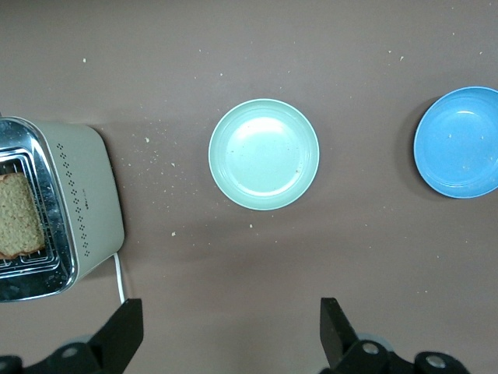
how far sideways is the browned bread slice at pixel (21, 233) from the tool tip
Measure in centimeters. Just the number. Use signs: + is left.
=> 29.8
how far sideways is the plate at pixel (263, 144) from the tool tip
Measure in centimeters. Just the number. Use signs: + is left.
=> -3.1
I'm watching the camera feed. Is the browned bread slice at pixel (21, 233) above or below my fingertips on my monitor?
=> above
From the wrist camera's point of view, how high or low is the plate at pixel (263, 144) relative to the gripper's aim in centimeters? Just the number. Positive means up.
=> 11.1
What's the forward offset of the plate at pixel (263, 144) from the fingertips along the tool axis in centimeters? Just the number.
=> 39.9
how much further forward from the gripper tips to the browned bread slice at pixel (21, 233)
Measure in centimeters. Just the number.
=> 23.5
